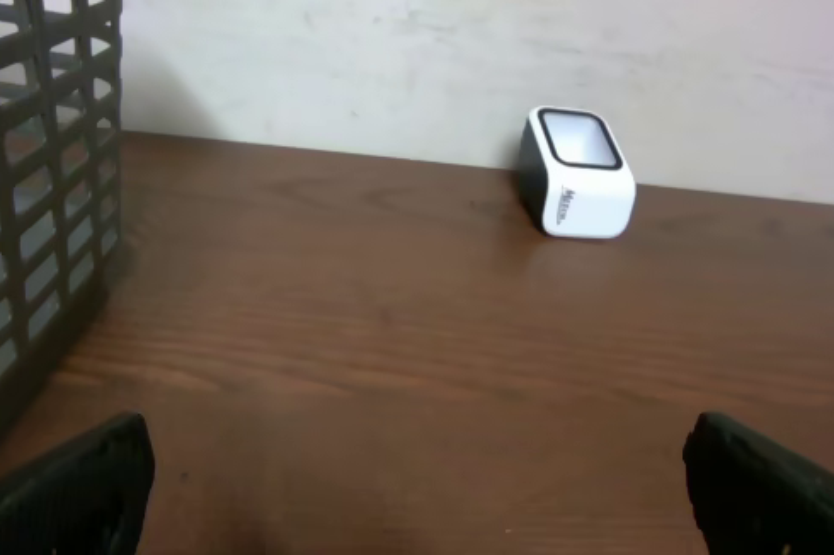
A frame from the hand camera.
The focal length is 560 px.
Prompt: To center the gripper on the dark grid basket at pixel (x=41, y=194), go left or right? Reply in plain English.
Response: Left, judging by the image.

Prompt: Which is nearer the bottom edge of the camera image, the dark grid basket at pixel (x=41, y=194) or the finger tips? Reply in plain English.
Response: The finger tips are closer to the bottom edge than the dark grid basket at pixel (x=41, y=194).

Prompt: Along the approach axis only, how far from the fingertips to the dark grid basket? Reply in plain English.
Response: Close to 15.2 cm.

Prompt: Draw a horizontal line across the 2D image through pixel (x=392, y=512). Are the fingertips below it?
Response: No.

